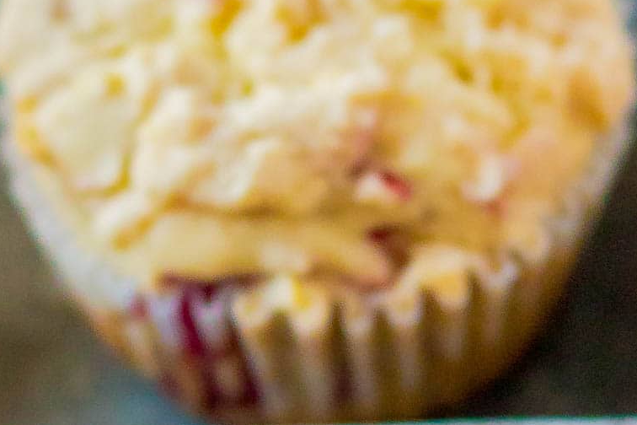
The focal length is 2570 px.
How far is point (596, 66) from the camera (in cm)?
30.3
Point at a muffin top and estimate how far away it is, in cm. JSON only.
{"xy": [316, 59], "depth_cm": 29.7}
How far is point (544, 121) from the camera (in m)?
0.30
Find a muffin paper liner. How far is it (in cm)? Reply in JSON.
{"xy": [323, 320], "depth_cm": 29.4}
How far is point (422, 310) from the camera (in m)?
0.30
